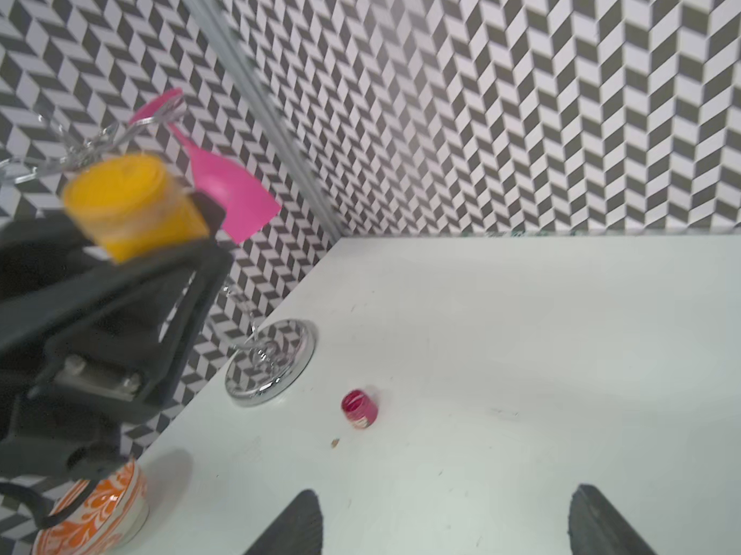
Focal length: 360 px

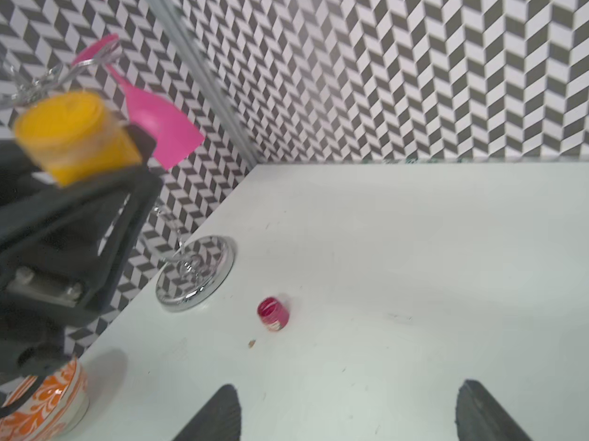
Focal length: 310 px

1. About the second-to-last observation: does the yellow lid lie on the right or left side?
left
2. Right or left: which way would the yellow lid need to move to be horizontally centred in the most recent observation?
right
